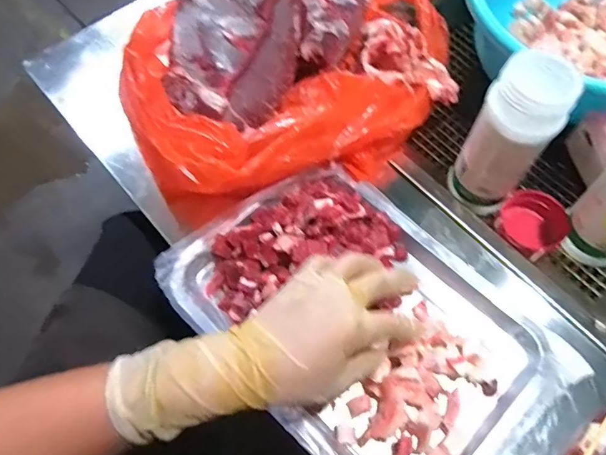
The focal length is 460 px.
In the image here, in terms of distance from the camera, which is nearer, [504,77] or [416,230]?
[504,77]

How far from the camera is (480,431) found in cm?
36.1

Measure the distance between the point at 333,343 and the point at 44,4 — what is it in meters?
1.72

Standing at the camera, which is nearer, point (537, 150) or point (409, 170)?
point (537, 150)

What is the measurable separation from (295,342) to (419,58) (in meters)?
0.34

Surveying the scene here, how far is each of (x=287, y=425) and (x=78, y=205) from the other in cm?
101.3

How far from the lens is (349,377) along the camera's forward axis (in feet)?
1.02

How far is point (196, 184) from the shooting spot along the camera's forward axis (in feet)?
1.29

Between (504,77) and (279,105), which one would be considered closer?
(504,77)

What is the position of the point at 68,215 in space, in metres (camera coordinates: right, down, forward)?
(-0.585, -0.028, 1.192)

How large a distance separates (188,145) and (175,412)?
0.705 feet

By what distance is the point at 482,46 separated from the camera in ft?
1.81

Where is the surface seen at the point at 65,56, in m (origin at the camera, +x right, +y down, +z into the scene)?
(-0.279, -0.200, 0.570)

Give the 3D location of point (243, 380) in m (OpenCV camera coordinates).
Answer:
(-0.037, 0.094, 0.281)

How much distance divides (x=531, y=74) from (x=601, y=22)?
32.0 cm

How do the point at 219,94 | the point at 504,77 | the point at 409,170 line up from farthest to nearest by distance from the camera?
the point at 409,170
the point at 219,94
the point at 504,77

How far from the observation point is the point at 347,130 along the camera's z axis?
441mm

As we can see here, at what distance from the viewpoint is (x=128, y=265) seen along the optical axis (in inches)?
20.48

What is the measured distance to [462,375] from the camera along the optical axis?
1.231 feet

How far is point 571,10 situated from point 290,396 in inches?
23.44

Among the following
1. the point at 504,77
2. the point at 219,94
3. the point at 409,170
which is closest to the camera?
the point at 504,77

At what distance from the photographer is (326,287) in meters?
0.32

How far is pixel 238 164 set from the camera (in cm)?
39.6
